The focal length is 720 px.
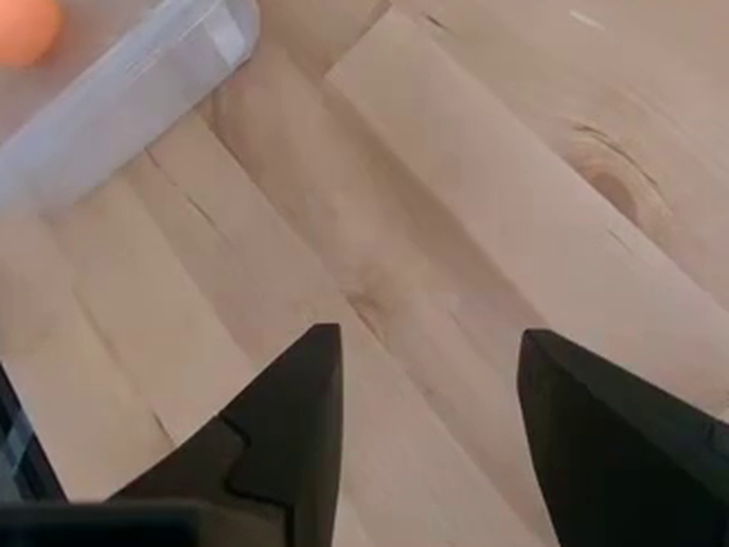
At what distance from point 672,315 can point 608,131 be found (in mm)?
66

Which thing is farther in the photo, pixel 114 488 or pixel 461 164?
pixel 114 488

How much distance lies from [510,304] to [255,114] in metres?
0.14

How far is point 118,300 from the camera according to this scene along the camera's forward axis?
1.035ft

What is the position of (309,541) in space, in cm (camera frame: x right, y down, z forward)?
(-0.6, 2.7, 7.3)

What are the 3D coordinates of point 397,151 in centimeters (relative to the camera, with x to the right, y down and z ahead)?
(1.3, -4.7, 27.7)

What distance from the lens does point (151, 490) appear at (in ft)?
0.20

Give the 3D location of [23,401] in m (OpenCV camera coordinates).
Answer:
(-0.155, 0.058, 0.326)

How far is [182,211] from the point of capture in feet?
1.02

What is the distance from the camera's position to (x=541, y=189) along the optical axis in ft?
0.83

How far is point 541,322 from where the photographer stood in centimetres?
24.6

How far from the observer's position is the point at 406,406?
0.26 m

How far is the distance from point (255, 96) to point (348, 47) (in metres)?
0.05

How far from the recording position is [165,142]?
32.2cm

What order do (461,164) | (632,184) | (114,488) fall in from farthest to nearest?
(114,488), (461,164), (632,184)

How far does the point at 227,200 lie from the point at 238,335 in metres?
0.06

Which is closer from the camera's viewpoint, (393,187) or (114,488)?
(393,187)

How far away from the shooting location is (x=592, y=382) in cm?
8.7

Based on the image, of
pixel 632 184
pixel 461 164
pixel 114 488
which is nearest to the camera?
pixel 632 184

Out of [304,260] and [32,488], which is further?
[32,488]

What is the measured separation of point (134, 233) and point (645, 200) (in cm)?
21.2

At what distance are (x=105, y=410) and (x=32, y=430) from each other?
4.3 centimetres

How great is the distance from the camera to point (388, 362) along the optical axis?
0.866 feet
